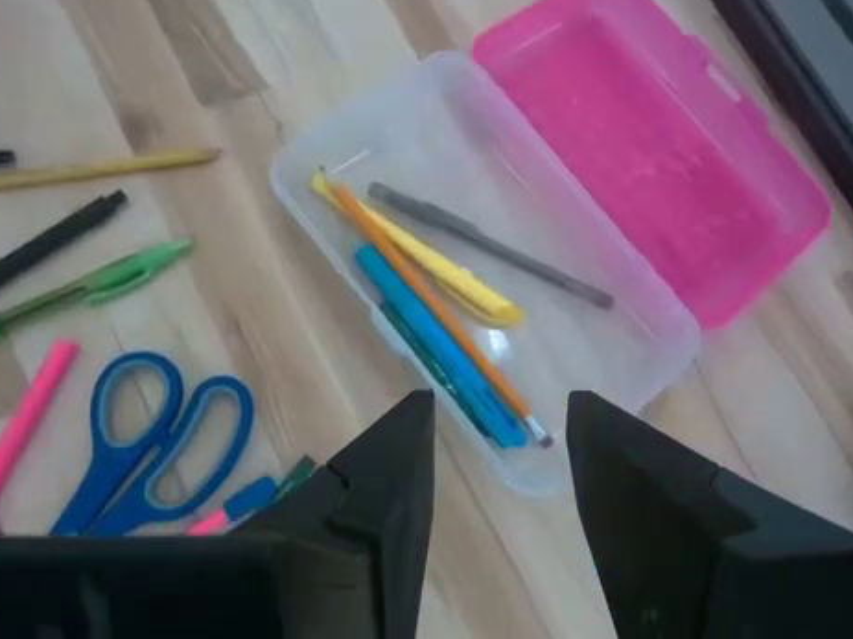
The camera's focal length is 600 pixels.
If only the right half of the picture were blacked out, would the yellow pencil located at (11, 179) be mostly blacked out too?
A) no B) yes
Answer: A
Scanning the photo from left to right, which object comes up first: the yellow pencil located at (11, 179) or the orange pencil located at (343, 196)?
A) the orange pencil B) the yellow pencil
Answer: B
